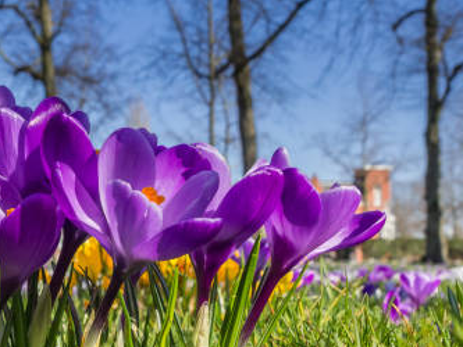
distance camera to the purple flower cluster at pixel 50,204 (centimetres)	22.8
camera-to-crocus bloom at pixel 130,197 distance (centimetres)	21.5
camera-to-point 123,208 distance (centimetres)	21.9
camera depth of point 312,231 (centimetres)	25.2
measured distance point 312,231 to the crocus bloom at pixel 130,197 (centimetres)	7.3
